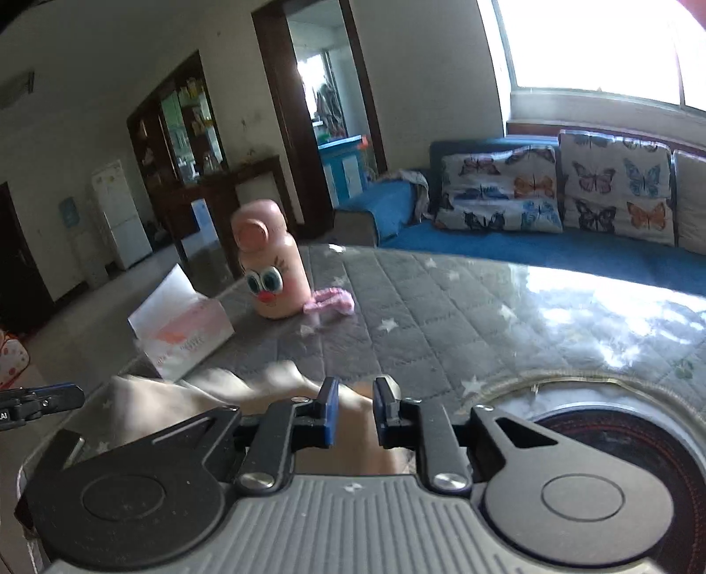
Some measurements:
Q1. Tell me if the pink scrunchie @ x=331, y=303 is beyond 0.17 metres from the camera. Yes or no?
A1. Yes

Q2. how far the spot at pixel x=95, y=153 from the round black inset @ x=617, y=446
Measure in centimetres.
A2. 518.3 centimetres

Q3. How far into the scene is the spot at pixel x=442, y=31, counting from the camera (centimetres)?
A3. 129.7 centimetres

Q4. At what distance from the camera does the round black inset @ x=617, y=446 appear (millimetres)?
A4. 180 millimetres

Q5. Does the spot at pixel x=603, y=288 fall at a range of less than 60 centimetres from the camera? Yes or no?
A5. Yes

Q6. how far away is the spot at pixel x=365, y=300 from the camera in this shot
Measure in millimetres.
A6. 441 millimetres

